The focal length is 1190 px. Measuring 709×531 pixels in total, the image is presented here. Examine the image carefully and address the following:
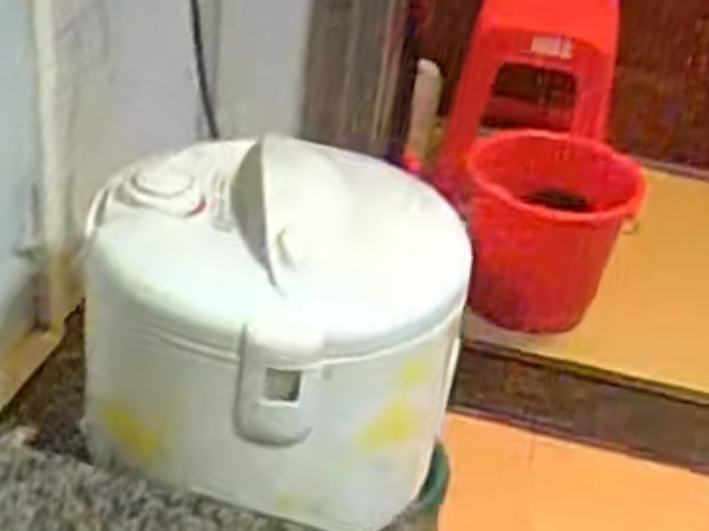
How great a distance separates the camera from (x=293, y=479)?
101.6 centimetres

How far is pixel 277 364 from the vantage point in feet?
2.494

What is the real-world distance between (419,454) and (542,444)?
1684 mm

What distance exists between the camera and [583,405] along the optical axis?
8.588ft

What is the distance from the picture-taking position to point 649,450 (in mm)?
2682

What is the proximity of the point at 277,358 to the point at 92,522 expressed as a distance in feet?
0.552

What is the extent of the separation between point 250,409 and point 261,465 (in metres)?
0.224

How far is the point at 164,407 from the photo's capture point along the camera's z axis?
3.166 ft

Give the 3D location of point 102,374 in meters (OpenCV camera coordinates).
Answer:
(-0.204, 0.088, 0.947)

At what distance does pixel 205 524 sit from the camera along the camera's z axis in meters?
0.782

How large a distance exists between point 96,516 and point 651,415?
2006 millimetres

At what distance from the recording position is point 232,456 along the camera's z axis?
0.987m

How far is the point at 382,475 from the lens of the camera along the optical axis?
3.406 feet

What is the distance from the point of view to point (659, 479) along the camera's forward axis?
273.2 cm

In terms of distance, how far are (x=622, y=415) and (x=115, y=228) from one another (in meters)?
1.933

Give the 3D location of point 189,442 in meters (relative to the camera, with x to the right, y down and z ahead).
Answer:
(-0.136, 0.147, 0.977)

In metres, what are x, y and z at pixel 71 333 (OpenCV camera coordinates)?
(-0.264, 0.064, 1.090)
